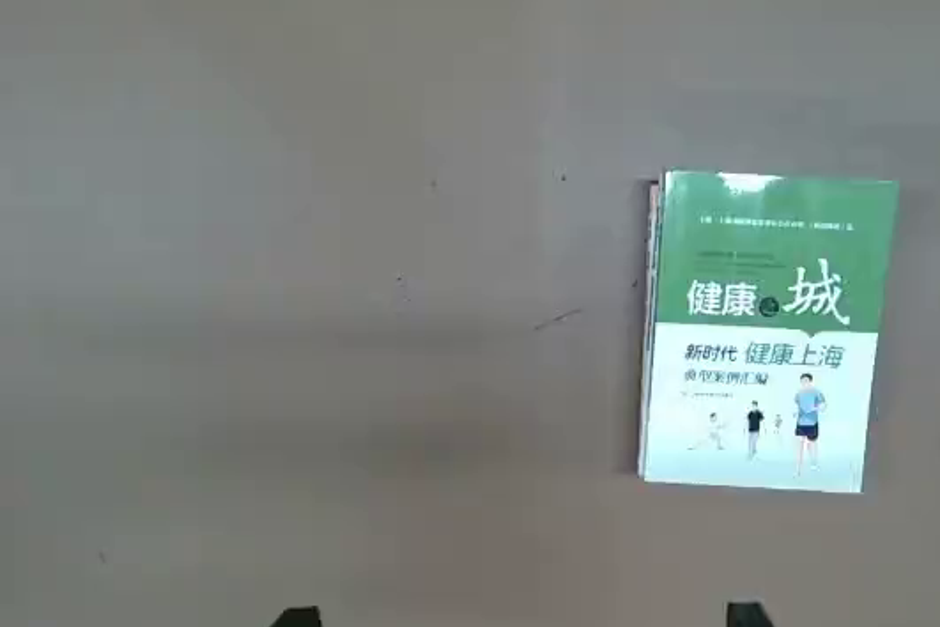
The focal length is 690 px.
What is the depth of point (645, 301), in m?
0.56
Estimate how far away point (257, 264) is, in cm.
55.5
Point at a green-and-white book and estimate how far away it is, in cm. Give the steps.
Pixel: (769, 335)
Edge pixels: (757, 487), (775, 175)
Apparent span = sqrt((775 - 757)**2 + (487 - 175)**2) = 313 px
Real span ~ 23.9 cm
Depth = focal length * real span / apparent span = 690 * 23.9 / 313 = 52.7 cm
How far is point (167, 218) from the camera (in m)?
0.55
